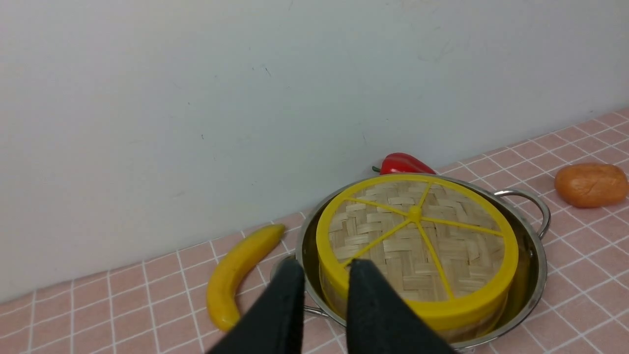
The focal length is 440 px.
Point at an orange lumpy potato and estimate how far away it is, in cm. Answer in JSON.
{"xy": [590, 183], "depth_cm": 61.4}
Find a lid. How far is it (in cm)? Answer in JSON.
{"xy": [409, 221], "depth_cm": 49.3}
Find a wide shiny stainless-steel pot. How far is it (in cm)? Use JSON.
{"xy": [531, 273], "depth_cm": 48.1}
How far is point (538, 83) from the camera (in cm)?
73.4
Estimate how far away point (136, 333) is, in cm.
52.2
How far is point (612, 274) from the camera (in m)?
0.545
